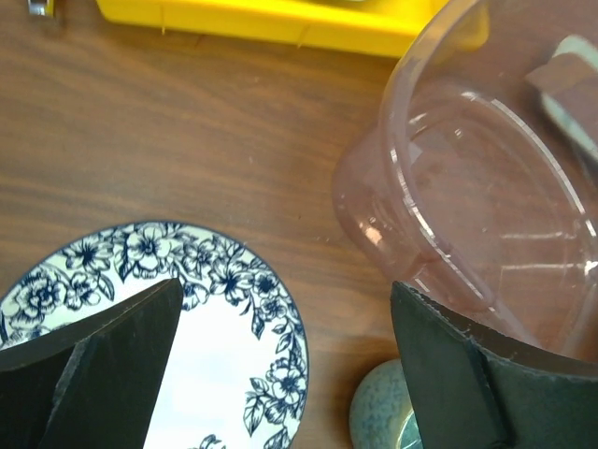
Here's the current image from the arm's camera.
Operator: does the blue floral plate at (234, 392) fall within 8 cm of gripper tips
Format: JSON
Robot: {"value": false}
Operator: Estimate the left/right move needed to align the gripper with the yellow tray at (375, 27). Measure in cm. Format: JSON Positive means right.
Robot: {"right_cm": 8}
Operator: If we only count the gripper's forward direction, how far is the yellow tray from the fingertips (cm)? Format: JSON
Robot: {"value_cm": 29}
